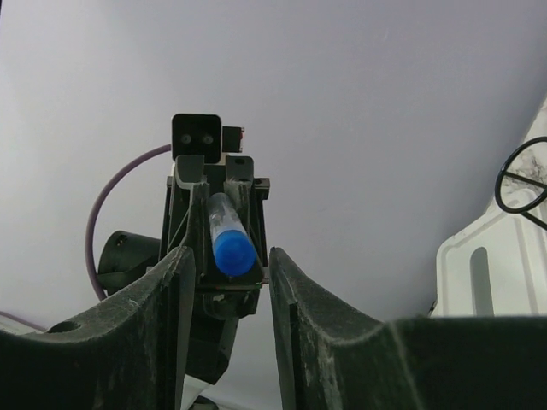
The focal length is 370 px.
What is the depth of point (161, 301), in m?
0.093
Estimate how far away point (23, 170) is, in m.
0.715
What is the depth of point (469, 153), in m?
0.639
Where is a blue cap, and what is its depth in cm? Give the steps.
Pixel: (235, 254)
Edge pixels: (216, 262), (251, 244)
Span in the image = sqrt((251 - 216)^2 + (262 - 244)^2) = 39 px
Actual span: about 1.3 cm
Depth = focal length * actual span / span in the image = 370 * 1.3 / 39 = 12.3 cm
